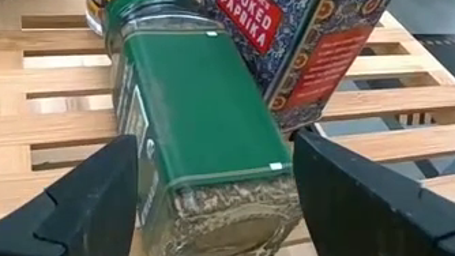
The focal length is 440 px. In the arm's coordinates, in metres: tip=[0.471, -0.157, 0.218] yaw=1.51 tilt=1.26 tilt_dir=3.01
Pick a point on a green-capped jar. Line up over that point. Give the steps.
Green-capped jar: at (195, 145)
Where the gripper would land: (207, 175)
Error right in the picture ≈ -0.003 m
Error up in the picture ≈ 0.010 m
Picture right, in the arm's axes = (cos(yaw), sin(yaw)) = (cos(1.51), sin(1.51)) = (0.061, 0.998)
Picture up, in the arm's axes = (-sin(yaw), cos(yaw)) = (-0.998, 0.061)
Move = error right * picture right + error up * picture up = -0.003 * (0.061, 0.998) + 0.010 * (-0.998, 0.061) = (-0.010, -0.002) m
New position = tip + move = (0.471, -0.157) + (-0.010, -0.002) = (0.461, -0.159) m
Length of the move = sqrt((-0.010)^2 + (-0.002)^2) = 0.010 m
Lined up before moving (within 0.02 m)? 0.010 < 0.02, so yes
